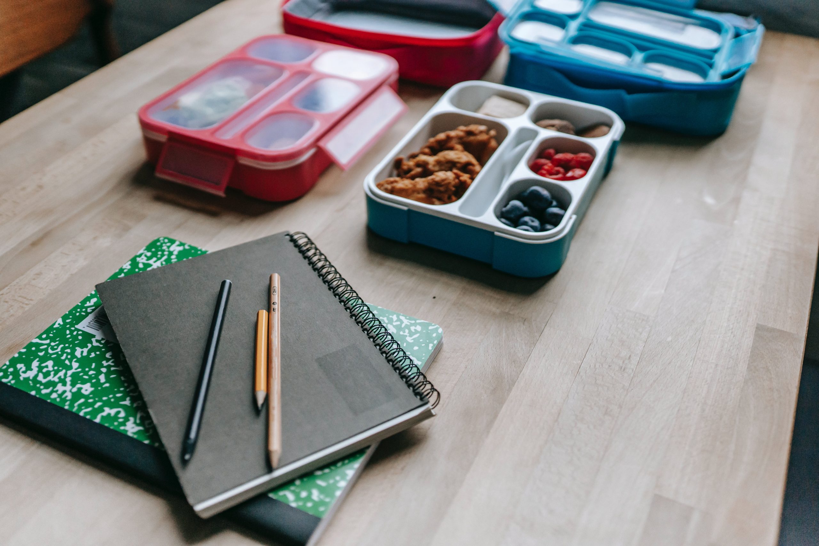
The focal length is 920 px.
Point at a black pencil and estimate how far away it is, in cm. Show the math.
Position in the image: (205, 372)
Endpoints: (185, 461), (226, 279)
Span in pixels = sqrt((226 - 185)^2 + (461 - 279)^2) = 187 px
True span: about 12.8 cm
Distance = focal length * true span / span in pixels = 920 * 12.8 / 187 = 63.0 cm
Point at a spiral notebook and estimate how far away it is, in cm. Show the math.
Position in the image: (315, 366)
Endpoints: (109, 319), (431, 415)
Span in pixels = sqrt((431 - 109)^2 + (415 - 319)^2) = 336 px
True span: about 23.8 cm
Distance = focal length * true span / span in pixels = 920 * 23.8 / 336 = 65.2 cm
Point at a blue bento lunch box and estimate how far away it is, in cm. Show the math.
Position in the image: (496, 179)
Endpoints: (371, 228), (622, 130)
Span in pixels = sqrt((622 - 371)^2 + (228 - 130)^2) = 269 px
True span: about 23.4 cm
Distance = focal length * true span / span in pixels = 920 * 23.4 / 269 = 80.0 cm
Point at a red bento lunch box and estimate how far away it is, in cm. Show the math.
Position in the image: (272, 118)
Endpoints: (147, 147), (395, 86)
Span in pixels = sqrt((395 - 147)^2 + (147 - 86)^2) = 255 px
True span: about 24.5 cm
Distance = focal length * true span / span in pixels = 920 * 24.5 / 255 = 88.4 cm
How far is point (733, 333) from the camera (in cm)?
71.4
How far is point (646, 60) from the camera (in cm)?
98.2
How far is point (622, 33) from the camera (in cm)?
101.2
